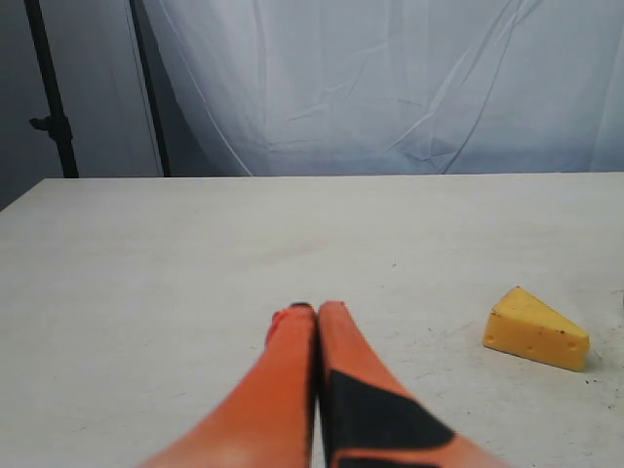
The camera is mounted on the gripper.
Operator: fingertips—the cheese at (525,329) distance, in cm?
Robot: Roughly 29.1 cm.
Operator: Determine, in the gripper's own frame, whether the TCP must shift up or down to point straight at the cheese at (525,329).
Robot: Down.
